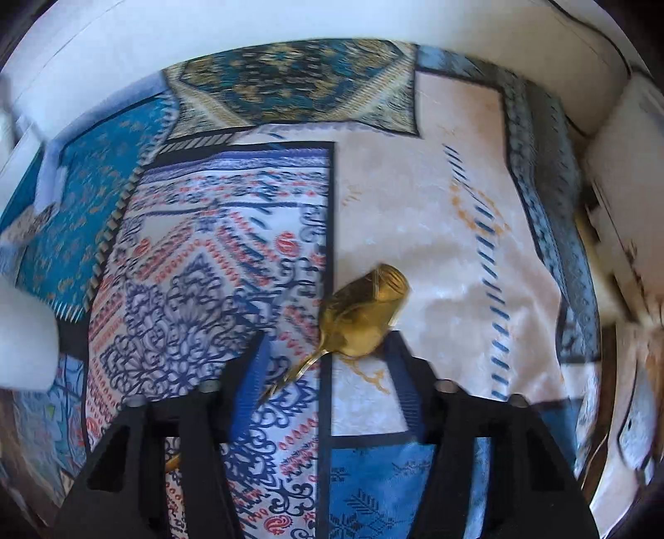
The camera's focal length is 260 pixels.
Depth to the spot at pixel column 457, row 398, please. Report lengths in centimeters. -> around 6.8 cm
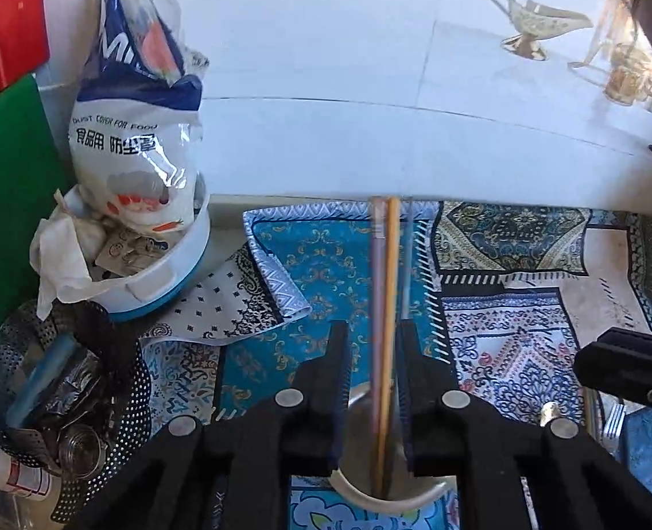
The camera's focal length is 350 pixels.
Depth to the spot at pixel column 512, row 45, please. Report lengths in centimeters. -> around 25.5 cm
